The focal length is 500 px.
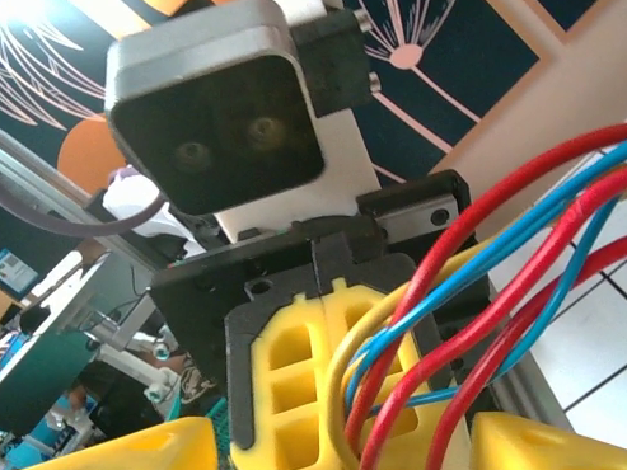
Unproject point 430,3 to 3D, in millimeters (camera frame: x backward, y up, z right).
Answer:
(-642, 294, 149)

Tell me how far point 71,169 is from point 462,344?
765 mm

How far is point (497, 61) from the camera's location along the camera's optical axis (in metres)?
0.661

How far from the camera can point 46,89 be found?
0.703 metres

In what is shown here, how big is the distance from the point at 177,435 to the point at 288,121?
0.247 ft

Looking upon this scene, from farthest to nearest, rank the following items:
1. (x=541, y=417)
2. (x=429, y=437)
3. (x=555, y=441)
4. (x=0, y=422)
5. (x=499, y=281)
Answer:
1. (x=0, y=422)
2. (x=499, y=281)
3. (x=541, y=417)
4. (x=429, y=437)
5. (x=555, y=441)

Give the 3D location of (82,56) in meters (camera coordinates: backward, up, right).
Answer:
(-0.686, 0.237, -0.308)

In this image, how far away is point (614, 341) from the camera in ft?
1.318

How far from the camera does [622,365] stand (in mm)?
381

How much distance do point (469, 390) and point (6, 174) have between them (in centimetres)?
78.8

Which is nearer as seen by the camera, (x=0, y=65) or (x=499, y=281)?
(x=499, y=281)

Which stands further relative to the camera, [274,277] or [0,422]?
[0,422]

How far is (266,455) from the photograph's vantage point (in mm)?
106

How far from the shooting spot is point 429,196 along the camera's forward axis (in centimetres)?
16.3

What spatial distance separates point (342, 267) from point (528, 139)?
63.6cm

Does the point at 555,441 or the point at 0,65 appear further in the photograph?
the point at 0,65

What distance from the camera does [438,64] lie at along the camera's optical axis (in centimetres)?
66.7

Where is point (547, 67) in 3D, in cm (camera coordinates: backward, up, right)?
(-65.9, 22.1, 31.0)

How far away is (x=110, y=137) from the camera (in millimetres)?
722

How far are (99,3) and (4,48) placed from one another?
148 mm

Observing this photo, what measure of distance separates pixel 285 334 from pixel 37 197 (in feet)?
2.360

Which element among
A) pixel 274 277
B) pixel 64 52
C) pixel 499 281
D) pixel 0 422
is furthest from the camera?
pixel 0 422

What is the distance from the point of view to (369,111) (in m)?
0.694
